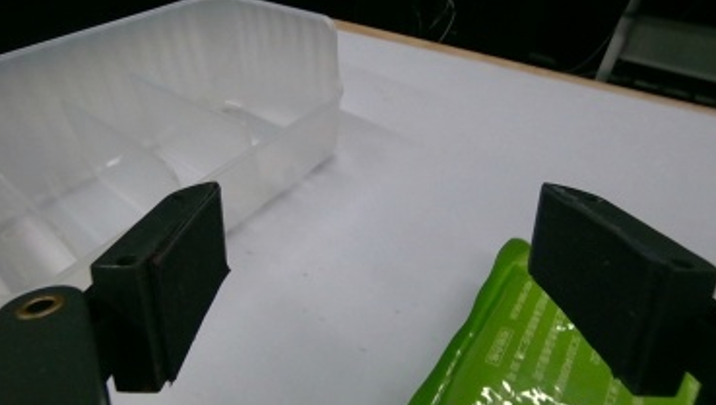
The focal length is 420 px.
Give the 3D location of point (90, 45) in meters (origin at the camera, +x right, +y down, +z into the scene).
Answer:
(-0.170, -0.100, 0.256)

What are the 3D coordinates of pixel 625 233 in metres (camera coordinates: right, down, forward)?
(0.047, 0.005, 0.076)

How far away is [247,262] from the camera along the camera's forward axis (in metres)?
0.236

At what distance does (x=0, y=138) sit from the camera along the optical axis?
9.07 inches

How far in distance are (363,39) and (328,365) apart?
387mm

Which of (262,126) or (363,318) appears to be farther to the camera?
(262,126)

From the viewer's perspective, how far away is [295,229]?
256 millimetres

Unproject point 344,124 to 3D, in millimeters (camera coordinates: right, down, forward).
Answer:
(-11, -63, 342)

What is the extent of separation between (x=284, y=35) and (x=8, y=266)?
0.731 feet

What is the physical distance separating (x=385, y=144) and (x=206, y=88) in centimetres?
15.4

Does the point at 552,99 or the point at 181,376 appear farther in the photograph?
the point at 552,99

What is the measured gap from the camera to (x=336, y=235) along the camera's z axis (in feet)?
0.829

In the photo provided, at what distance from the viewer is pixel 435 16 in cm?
177.8

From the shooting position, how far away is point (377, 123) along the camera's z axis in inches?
13.62

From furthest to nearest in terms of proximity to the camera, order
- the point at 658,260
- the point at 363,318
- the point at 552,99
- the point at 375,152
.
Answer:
the point at 552,99 > the point at 375,152 > the point at 363,318 > the point at 658,260

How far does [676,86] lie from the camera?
5.048 feet

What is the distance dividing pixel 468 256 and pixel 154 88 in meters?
0.221

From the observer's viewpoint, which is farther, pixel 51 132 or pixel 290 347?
pixel 51 132

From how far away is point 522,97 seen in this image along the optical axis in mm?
379

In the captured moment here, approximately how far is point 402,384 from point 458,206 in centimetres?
12.3

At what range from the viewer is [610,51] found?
1428mm

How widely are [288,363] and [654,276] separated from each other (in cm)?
16.0

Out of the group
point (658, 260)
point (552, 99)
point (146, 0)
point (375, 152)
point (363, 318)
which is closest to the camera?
point (658, 260)
